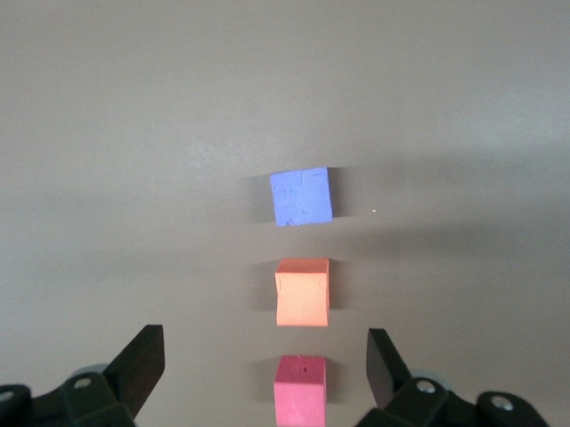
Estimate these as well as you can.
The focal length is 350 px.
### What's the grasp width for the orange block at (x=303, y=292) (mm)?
approximately 59 mm

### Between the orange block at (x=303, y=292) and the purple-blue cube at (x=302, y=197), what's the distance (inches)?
approximately 4 in

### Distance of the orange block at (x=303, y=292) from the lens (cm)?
approximately 39 cm

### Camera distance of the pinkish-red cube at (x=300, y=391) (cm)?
approximately 41 cm

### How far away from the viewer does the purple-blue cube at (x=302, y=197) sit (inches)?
approximately 15 in

